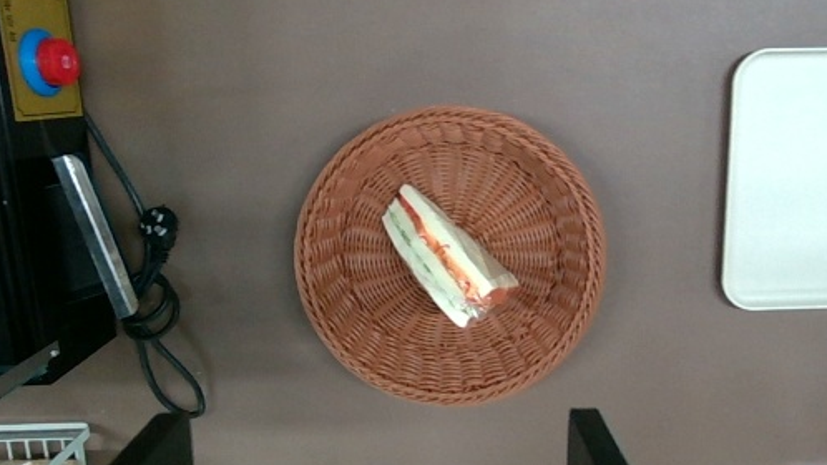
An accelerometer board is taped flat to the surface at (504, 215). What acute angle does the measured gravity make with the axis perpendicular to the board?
roughly 3 degrees
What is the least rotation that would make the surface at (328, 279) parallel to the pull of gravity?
roughly 32 degrees
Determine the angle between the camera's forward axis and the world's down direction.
roughly 14 degrees
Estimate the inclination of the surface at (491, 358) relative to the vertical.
roughly 48 degrees
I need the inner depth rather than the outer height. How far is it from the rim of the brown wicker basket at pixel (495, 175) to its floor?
roughly 0.046 meters
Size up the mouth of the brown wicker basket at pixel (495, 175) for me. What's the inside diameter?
roughly 0.278 meters
